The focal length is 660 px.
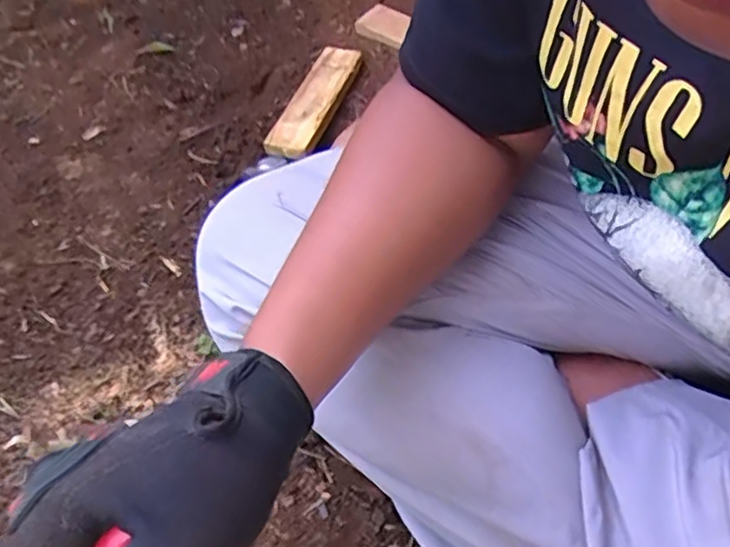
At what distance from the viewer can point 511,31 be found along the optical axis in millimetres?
338

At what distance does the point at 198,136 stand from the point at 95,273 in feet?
0.95

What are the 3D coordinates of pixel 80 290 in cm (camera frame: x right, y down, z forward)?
(-31.9, 1.9, 74.5)

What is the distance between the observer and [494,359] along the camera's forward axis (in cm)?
42.7

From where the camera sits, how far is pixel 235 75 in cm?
106.8

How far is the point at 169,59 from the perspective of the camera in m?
1.12

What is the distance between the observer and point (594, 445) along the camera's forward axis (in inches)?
16.61

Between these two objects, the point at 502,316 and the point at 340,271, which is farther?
the point at 502,316

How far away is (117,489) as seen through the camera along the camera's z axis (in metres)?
0.25

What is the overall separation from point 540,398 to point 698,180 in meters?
0.19

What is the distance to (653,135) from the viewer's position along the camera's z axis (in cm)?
27.7

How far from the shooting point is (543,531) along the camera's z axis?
0.40 meters

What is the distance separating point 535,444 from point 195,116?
0.78 m

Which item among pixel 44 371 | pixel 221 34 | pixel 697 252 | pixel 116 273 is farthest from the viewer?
pixel 221 34

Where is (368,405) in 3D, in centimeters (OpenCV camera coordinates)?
(0.2, 8.0, 40.0)

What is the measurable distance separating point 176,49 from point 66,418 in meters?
0.74

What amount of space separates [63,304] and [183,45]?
23.42 inches

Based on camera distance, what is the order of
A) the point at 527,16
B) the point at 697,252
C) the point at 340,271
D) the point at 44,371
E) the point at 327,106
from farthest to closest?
1. the point at 327,106
2. the point at 44,371
3. the point at 340,271
4. the point at 527,16
5. the point at 697,252

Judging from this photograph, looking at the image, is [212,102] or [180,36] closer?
[212,102]

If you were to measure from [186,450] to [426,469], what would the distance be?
0.590 ft

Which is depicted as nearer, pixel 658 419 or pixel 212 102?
pixel 658 419

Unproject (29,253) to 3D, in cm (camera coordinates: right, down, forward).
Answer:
(-40.0, -2.3, 79.3)

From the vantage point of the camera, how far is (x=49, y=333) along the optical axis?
27.80 inches
